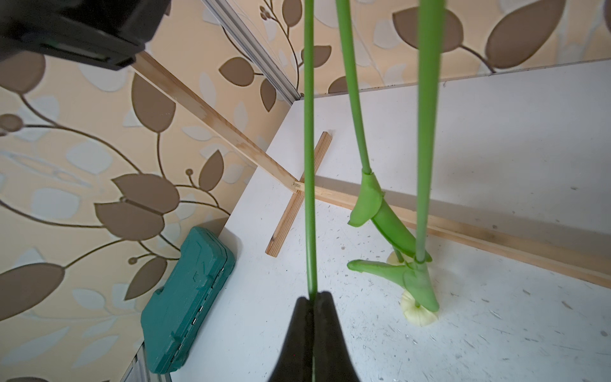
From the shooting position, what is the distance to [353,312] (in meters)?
0.29

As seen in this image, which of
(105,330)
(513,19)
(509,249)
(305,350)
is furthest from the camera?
(105,330)

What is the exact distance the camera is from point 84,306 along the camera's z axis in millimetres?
473

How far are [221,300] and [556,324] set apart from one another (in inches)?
20.20

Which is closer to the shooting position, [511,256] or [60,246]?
[511,256]

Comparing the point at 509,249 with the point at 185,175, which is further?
the point at 185,175

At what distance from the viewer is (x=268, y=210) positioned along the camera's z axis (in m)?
0.51

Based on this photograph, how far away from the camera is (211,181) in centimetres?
60.0

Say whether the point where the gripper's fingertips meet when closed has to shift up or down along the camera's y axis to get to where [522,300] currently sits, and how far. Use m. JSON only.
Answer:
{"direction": "down", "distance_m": 0.053}

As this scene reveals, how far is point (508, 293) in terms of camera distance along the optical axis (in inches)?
8.51

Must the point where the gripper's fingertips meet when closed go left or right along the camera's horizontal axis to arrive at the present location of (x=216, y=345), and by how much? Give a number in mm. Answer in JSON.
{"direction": "left", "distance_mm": 185}

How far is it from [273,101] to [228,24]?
215 mm

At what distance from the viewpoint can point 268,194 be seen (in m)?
0.54

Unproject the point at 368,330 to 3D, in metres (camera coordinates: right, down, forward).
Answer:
(0.074, 0.172, 0.274)

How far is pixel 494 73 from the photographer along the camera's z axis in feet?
1.07

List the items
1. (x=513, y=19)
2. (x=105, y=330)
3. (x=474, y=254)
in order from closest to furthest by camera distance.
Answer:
1. (x=474, y=254)
2. (x=513, y=19)
3. (x=105, y=330)

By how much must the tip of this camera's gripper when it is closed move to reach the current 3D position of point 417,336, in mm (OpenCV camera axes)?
(122, 108, 147)

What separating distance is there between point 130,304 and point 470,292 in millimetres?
712

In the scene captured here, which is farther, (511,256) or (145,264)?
(145,264)

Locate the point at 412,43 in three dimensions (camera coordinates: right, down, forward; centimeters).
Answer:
(17.1, -22.4, 35.7)

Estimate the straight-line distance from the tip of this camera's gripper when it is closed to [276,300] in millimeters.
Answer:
322

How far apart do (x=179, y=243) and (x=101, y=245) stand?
15.2cm

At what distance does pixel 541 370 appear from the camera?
18.4 centimetres

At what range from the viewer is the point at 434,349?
0.23 metres

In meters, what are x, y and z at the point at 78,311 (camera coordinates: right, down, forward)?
(-0.509, 0.255, 0.469)

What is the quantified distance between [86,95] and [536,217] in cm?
72.5

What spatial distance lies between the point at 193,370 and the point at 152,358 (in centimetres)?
8.9
